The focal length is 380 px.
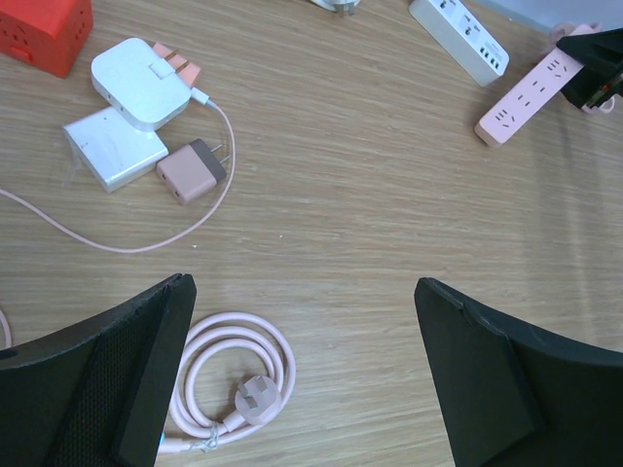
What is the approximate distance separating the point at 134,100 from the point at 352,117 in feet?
0.774

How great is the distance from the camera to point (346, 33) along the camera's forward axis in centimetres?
45.6

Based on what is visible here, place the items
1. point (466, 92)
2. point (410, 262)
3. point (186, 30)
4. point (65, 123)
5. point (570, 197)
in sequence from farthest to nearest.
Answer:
point (570, 197), point (466, 92), point (410, 262), point (186, 30), point (65, 123)

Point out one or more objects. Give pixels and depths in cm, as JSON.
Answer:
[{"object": "square white adapter", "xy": [112, 146], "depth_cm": 29.4}]

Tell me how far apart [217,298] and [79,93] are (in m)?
0.208

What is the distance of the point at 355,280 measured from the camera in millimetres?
401

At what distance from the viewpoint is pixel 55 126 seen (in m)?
0.305

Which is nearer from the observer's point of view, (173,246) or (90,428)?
(90,428)

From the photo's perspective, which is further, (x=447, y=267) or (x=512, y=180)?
(x=512, y=180)

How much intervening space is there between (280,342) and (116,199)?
18.7 centimetres

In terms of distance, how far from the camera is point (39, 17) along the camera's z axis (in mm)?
260

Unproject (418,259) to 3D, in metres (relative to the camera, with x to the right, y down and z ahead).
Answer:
(0.122, 0.027, 0.442)

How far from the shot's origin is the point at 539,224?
0.552m

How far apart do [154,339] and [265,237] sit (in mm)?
257

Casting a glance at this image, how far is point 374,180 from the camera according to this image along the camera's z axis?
43.4 centimetres

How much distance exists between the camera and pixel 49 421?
0.066 metres

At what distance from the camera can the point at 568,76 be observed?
51.1 cm

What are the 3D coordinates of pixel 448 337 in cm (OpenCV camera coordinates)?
(4.1, 3.1, 11.6)
